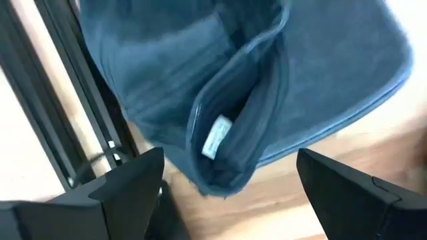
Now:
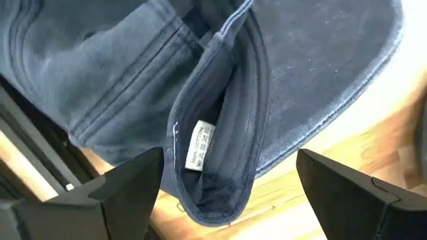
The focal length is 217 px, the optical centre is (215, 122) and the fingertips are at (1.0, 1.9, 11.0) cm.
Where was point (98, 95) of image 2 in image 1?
[153, 82]
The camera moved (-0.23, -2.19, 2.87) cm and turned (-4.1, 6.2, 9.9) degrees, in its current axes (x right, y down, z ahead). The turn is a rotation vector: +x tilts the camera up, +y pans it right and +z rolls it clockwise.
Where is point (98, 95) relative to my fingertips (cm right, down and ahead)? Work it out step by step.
Match in image 1: (153, 82)
Lens distortion: small
Without the rotation = (153, 82) rotated by (4.1, -6.2, -9.9) degrees = (118, 78)
Shift in x = 118 - 98 = 20 px
Pixels from centre = 118 - 215 = -97 px
Depth = (focal length * move right - pixels from centre * move ahead) / shift = (217 * (-0.23) - (-97) * 2.87) / 20 = (-49.91 - (-278.39)) / 20 = 228.48 / 20 = 11.4 cm
Right of the camera = (x - centre x) * depth / focal length = (98 - 215) * 11.4 / 217 = -6.1 cm
Down from the camera = (y - centre y) * depth / focal length = (95 - 122) * 11.4 / 217 = -1.4 cm
Offset = (right, down, depth) - fingertips = (-6.1, -1.4, 11.4) - (1.0, 1.9, 11.0) = (-7.1, -3.3, 0.4) cm
Between the fingers? no
